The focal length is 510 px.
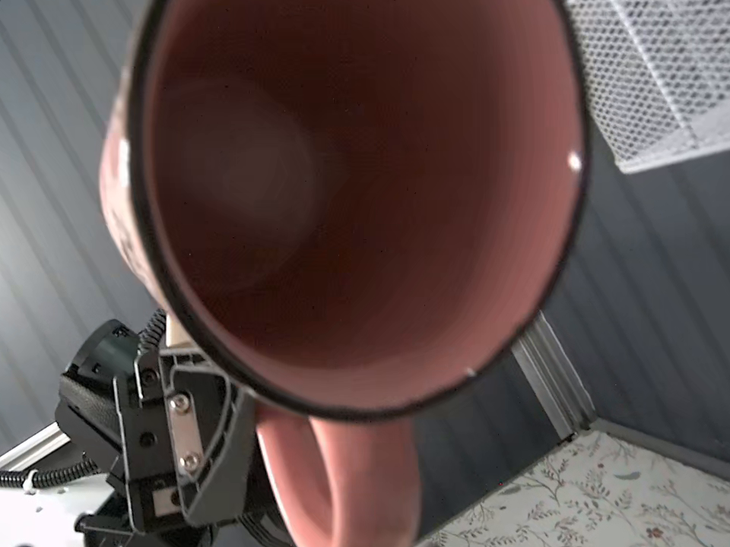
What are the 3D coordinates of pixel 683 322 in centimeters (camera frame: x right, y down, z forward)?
(30.2, 4.7, 61.1)

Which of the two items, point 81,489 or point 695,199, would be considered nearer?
point 81,489

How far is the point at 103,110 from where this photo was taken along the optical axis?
0.66 meters

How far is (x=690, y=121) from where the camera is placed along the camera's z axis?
0.32 metres

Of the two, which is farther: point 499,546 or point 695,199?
point 499,546

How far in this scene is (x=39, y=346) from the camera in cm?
63.1

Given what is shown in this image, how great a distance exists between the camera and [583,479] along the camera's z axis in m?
0.70

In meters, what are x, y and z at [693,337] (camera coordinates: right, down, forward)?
(0.311, 0.061, 0.612)

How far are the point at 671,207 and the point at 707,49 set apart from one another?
26.9 cm

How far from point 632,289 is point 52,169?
72.8 centimetres

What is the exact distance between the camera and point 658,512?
610 mm

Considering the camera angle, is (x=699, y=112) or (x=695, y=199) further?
(x=695, y=199)

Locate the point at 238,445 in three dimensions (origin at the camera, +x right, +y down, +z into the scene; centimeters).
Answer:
(-4.1, 5.1, 15.7)

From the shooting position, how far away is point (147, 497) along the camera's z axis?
19.8 cm

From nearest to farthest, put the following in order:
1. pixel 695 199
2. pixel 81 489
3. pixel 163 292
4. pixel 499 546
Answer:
pixel 163 292 < pixel 81 489 < pixel 695 199 < pixel 499 546

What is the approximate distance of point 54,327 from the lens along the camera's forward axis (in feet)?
2.09

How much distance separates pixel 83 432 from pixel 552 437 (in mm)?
764

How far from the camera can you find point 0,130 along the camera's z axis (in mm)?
611

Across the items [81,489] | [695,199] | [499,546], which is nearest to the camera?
[81,489]

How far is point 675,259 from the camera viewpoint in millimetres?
577

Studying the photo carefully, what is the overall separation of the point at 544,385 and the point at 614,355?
0.13m

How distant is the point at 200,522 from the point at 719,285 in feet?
1.73
